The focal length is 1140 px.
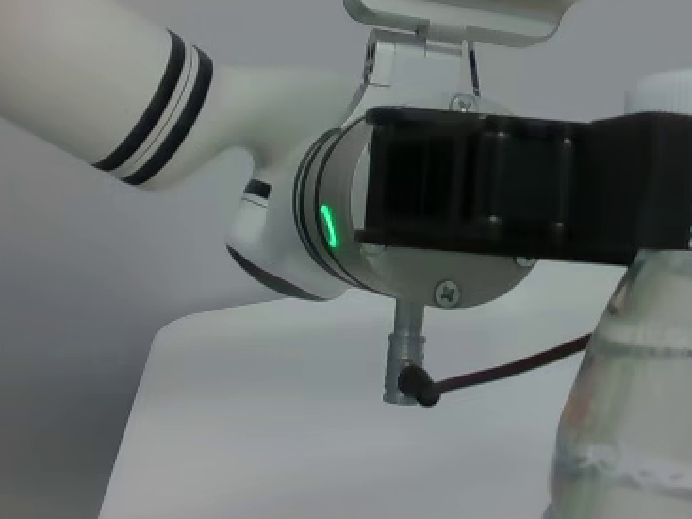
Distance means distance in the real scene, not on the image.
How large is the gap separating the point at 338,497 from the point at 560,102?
12.43 inches

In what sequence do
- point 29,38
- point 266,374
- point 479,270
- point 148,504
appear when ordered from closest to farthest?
point 479,270 → point 29,38 → point 148,504 → point 266,374

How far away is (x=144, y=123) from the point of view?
1.350ft

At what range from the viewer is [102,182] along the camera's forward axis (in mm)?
747

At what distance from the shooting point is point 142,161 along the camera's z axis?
42.0 cm

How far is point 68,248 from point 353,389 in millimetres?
226

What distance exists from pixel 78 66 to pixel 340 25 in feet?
1.088

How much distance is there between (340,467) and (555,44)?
310 millimetres

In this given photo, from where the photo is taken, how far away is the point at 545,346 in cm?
67.4

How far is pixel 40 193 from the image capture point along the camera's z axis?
2.457ft

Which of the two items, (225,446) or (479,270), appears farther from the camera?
(225,446)

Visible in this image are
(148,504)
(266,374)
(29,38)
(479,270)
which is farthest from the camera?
(266,374)

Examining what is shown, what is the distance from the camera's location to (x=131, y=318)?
2.608 feet

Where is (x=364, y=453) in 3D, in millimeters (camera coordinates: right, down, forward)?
(10, 102, 609)

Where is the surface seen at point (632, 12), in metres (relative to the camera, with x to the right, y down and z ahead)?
(0.183, -0.158, 0.715)

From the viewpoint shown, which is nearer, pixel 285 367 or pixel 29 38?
pixel 29 38

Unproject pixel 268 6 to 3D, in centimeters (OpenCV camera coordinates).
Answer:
(-4.8, -15.6, 70.4)

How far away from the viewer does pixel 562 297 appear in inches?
28.62

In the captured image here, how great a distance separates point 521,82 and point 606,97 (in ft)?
0.190

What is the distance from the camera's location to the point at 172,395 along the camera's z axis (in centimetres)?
69.9

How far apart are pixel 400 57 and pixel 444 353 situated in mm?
384

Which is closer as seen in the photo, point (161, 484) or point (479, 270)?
point (479, 270)

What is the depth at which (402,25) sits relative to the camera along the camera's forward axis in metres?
0.317
